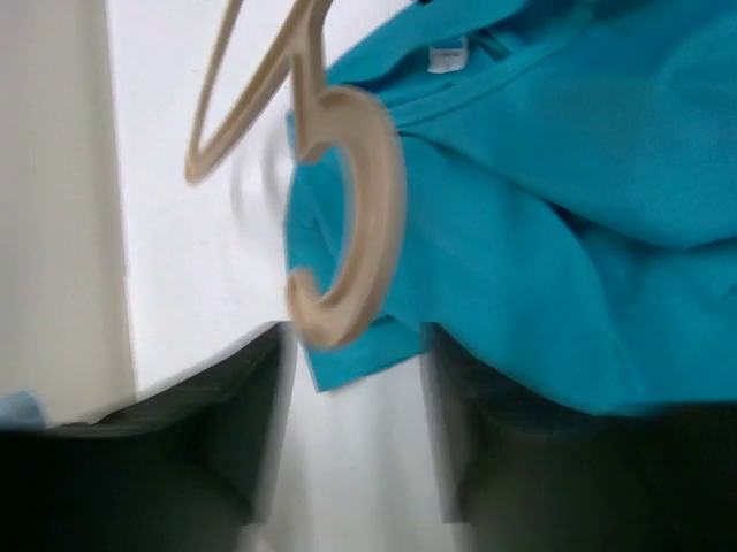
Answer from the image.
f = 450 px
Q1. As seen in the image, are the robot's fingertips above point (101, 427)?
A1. Yes.

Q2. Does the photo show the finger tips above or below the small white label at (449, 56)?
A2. Below.

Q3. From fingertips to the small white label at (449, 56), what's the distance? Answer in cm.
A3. Approximately 21.9 cm.

